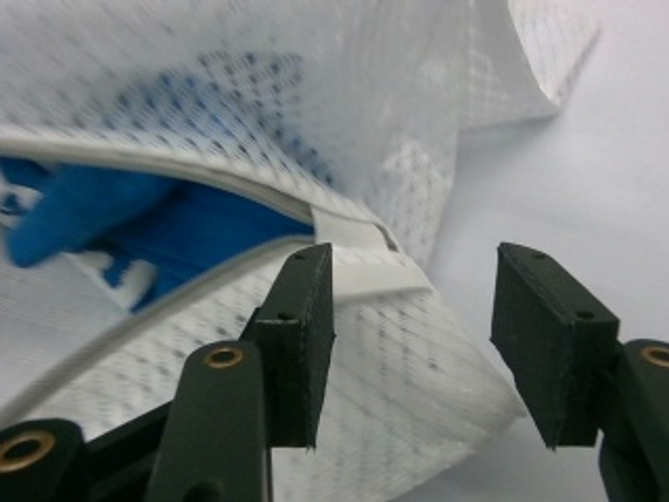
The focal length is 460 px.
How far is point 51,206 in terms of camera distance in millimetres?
163

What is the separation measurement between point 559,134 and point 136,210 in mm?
169

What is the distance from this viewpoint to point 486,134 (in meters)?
0.190

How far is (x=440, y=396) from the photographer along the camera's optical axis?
93 millimetres

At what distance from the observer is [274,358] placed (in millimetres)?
73

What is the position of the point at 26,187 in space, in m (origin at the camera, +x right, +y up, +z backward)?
(-0.112, 0.023, -0.176)

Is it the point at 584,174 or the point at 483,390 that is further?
the point at 584,174

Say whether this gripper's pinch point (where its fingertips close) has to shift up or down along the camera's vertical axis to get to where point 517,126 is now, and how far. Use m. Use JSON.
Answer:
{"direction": "up", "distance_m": 0.061}

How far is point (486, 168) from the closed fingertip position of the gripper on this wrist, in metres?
0.088

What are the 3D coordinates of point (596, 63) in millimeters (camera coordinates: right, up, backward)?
(131, 94, -214)

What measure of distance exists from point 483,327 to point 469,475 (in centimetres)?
4.0

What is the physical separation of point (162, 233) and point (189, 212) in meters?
0.012

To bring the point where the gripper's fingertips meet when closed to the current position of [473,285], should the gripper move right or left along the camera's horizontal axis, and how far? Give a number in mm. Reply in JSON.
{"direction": "right", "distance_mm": 26}

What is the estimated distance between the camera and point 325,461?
98 millimetres

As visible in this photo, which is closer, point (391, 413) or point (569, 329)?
point (569, 329)

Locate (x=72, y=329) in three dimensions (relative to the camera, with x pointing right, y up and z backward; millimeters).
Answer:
(-86, -26, -158)

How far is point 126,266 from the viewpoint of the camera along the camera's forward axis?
168mm

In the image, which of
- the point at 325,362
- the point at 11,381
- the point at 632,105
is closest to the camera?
the point at 325,362

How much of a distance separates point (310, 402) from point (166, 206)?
0.388ft

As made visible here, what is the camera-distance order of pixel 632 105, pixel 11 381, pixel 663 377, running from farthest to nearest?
pixel 632 105 > pixel 11 381 > pixel 663 377

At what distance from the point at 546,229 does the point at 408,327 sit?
0.286 feet

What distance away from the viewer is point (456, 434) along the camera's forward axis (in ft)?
0.307

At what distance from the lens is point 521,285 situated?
84mm

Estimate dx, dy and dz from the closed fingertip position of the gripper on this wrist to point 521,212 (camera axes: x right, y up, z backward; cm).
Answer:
(5.0, 2.1, -5.2)

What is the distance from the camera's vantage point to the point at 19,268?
17.3 cm
